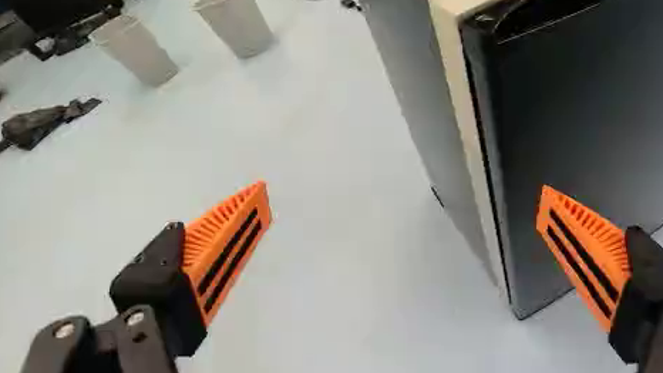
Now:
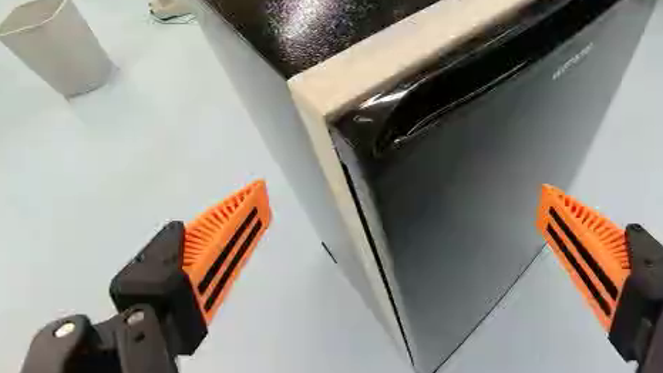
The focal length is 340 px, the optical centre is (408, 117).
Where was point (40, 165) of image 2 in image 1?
[224, 108]
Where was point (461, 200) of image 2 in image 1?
[571, 118]
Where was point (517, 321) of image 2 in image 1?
hidden
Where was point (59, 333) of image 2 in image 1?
on the gripper
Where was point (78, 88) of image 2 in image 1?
[249, 52]
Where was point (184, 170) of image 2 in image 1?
[322, 118]
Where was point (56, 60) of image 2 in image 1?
[234, 28]
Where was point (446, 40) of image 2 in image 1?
out of view
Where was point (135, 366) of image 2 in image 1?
on the gripper
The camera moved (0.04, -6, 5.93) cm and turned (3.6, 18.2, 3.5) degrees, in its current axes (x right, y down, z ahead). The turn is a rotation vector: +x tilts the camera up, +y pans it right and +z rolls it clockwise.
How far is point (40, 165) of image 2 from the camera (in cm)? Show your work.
Same point in image 1: (224, 108)
Lens distortion: too large to triangulate
Depth ≈ 122.2 cm
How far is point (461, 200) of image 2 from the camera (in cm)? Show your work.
Same point in image 1: (571, 118)
Lens distortion: small
With the camera's turn undone = (571, 118) rotated by (-3.6, -18.2, -3.5) degrees = (453, 133)
Shift in y = 133 - 200 = -67 px
Pixels from centre = 133 - 117 = 16 px
Depth = (focal length · move down - pixels from centre · move ahead) / shift = (340 · (-6) - 16 · 5.93) / (-67) = (-2040 - 94.88) / (-67) = -2134.88 / (-67) = 31.9 cm
